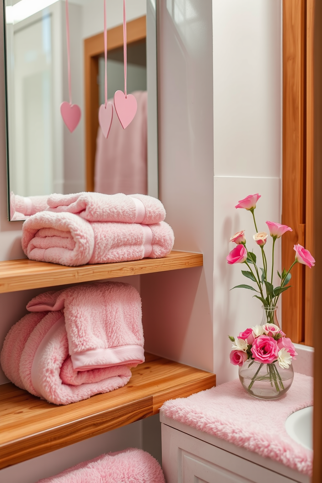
Operator: What is the distance between the pink heart ornament seen at (125, 107) and the flower bouquet seen at (267, 336), measured point to point (metres)?
Robot: 0.59 metres
Operator: What distance is the round glass vase seen at (266, 373) from the camera at (metres)?
Robot: 1.46 metres
Operator: Checking: how far is the pink heart ornament seen at (125, 107) from my camera right now (metres)?
Robot: 1.56 metres
Operator: Depth order question: does the surface at (46, 250) come after the surface at (303, 17) going away from the camera?
Robot: no
Operator: Compute the depth of the rolled pink towel seen at (92, 240) in camera coordinates. (in metres)
Robot: 1.35 metres
Operator: the depth at the surface at (216, 52) (metres)?
Robot: 1.51 metres
Operator: Is the flower bouquet seen at (267, 336) less than 0.6 metres away from where the picture was taken?
Robot: no
Operator: Along the viewing direction, how far away is the surface at (156, 3) (metres)?
Robot: 1.61 metres
